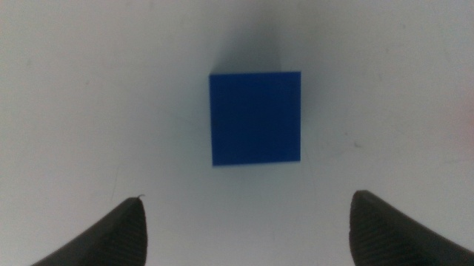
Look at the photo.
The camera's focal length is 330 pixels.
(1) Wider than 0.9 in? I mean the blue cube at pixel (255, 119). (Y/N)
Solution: Y
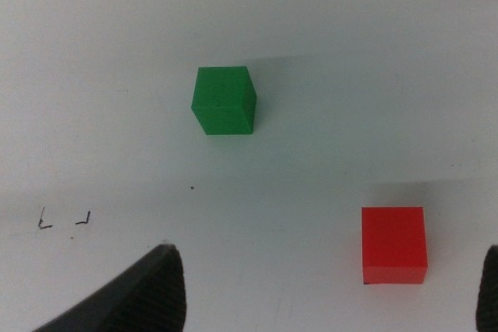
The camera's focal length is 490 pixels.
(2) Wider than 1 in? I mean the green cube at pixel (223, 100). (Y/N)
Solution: Y
